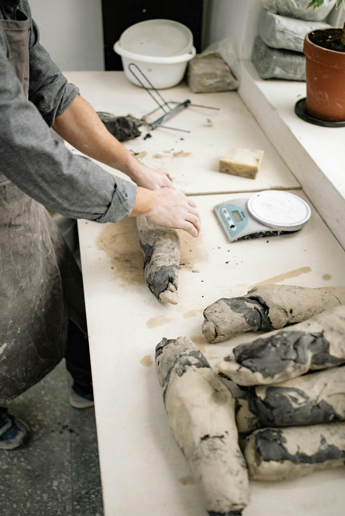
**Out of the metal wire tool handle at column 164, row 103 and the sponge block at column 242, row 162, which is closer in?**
the sponge block

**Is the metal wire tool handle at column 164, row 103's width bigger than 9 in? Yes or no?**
no

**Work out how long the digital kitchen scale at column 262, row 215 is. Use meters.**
about 0.207 m

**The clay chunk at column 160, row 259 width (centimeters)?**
about 7.2 cm

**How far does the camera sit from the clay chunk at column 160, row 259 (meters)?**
about 0.976 m

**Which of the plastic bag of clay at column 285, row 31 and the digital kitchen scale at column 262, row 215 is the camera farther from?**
the plastic bag of clay

